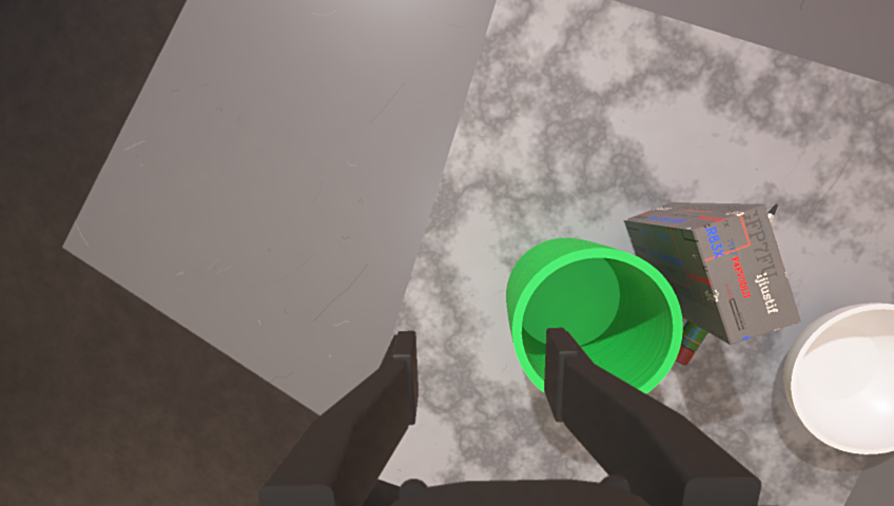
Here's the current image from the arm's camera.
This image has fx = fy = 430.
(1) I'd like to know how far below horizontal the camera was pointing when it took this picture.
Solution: around 82 degrees
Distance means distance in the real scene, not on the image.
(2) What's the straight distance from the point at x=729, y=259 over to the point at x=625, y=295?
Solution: around 92 mm
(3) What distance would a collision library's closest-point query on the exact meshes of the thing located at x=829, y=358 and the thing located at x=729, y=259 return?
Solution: around 60 mm
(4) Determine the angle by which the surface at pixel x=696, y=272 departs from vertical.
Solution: around 0 degrees
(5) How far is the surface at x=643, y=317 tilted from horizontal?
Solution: around 89 degrees
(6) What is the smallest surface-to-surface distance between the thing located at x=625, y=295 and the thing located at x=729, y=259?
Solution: around 12 mm
